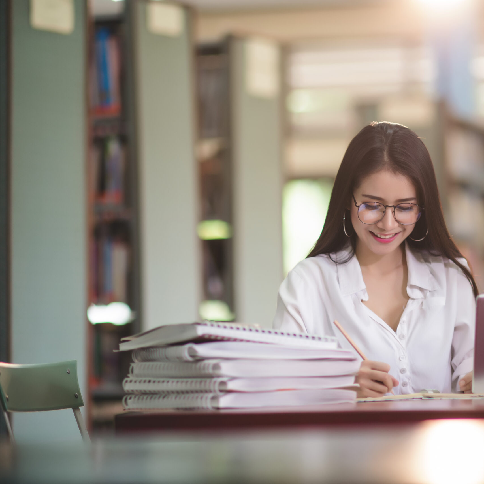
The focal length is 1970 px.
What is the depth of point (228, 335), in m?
2.455
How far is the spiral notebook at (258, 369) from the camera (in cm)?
246.0
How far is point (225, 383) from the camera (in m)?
2.457
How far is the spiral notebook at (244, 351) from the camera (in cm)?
244.5
